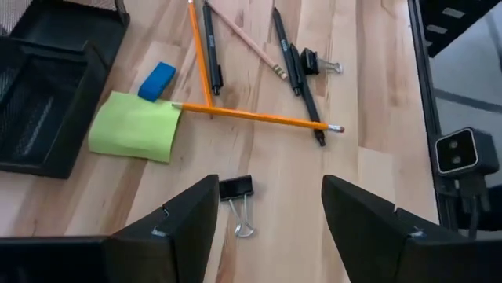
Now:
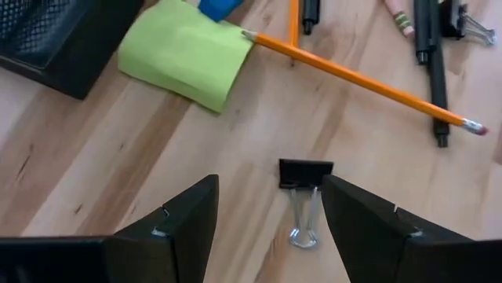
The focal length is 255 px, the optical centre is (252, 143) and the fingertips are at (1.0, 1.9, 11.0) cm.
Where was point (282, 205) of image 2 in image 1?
[225, 213]
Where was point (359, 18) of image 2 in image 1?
[250, 75]
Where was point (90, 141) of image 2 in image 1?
[79, 206]
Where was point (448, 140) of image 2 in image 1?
[325, 141]
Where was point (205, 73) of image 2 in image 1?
[152, 139]
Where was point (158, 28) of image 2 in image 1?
[113, 118]
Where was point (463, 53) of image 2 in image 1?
[324, 82]
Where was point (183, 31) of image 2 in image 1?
[130, 114]
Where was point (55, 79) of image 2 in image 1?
[46, 168]
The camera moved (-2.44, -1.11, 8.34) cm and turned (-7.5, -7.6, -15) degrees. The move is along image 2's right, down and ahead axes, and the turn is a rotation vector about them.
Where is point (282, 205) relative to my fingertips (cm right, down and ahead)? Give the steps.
Match in image 1: (225, 213)
Lens distortion: small
Without the rotation = (225, 213) rotated by (7.5, 7.6, 15) degrees = (247, 173)
Parallax in x = 247 - 282 = -35 px
Pixels from centre = 247 - 252 = -5 px
Depth = (focal length * move right - pixels from centre * move ahead) / parallax = (255 * (-2.44) - (-5) * 8.34) / (-35) = (-622.2 - (-41.7)) / (-35) = -580.5 / (-35) = 16.6 cm
Right of the camera = (x - centre x) * depth / focal length = (282 - 252) * 16.6 / 255 = 2.0 cm
Down from the camera = (y - centre y) * depth / focal length = (205 - 143) * 16.6 / 255 = 4.0 cm
From the fingertips = (right, down, depth) - fingertips = (2.0, 4.0, 16.6) - (1.0, 1.9, 11.0) = (1.0, 2.1, 5.6) cm
Would closing now pinch that exact spot? no
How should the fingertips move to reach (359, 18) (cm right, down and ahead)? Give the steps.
Match in image 1: (250, 75)
Lens distortion: small
Without the rotation = (250, 75) rotated by (7.5, 7.6, 15) degrees = (308, 43)
Parallax in x = 308 - 359 = -51 px
Pixels from centre = 308 - 252 = 56 px
Depth = (focal length * move right - pixels from centre * move ahead) / parallax = (255 * (-2.44) - 56 * 8.34) / (-51) = (-622.2 - 467.04) / (-51) = -1089.24 / (-51) = 21.4 cm
Right of the camera: about 9.1 cm
Down from the camera: about -10.6 cm
From the fingertips = (right, down, depth) - fingertips = (9.1, -10.6, 21.4) - (1.0, 1.9, 11.0) = (8.1, -12.5, 10.4) cm
Would closing now pinch that exact spot? no
